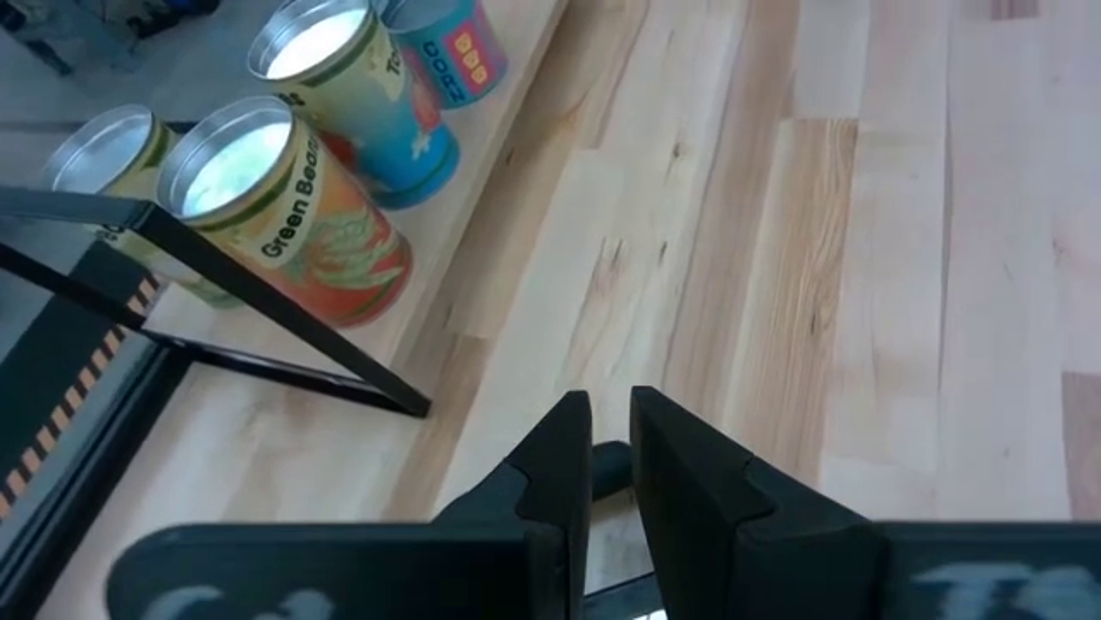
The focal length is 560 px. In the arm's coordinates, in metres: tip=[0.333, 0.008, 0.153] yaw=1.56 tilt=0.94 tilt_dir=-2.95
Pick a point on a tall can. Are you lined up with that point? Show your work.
Tall can: at (105, 162)
Spot straight below the gripper: (680, 554)
Error right in the picture ≈ -0.244 m
Error up in the picture ≈ 0.162 m
Picture right, in the arm's axes = (cos(yaw), sin(yaw)) = (cos(1.56), sin(1.56)) = (0.011, 1.000)
Picture up, in the arm's axes = (-sin(yaw), cos(yaw)) = (-1.000, 0.011)
Move = error right * picture right + error up * picture up = -0.244 * (0.011, 1.000) + 0.162 * (-1.000, 0.011) = (-0.165, -0.242) m
Target = tip + move = (0.333, 0.008) + (-0.165, -0.242) = (0.168, -0.234) m
Length of the move = sqrt((-0.165)^2 + (-0.242)^2) = 0.293 m
Lined up (within 0.02 m)? 0.293 >= 0.02, so no
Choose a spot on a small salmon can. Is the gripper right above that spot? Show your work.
Small salmon can: at (441, 28)
Spot straight below the gripper: (680, 554)
Error right in the picture ≈ -0.097 m
Error up in the picture ≈ 0.272 m
Picture right, in the arm's axes = (cos(yaw), sin(yaw)) = (cos(1.56), sin(1.56)) = (0.011, 1.000)
Picture up, in the arm's axes = (-sin(yaw), cos(yaw)) = (-1.000, 0.011)
Move = error right * picture right + error up * picture up = -0.097 * (0.011, 1.000) + 0.272 * (-1.000, 0.011) = (-0.273, -0.094) m
Target = tip + move = (0.333, 0.008) + (-0.273, -0.094) = (0.060, -0.086) m
Length of the move = sqrt((-0.273)^2 + (-0.094)^2) = 0.289 m
Lined up (within 0.02 m)? 0.289 >= 0.02, so no
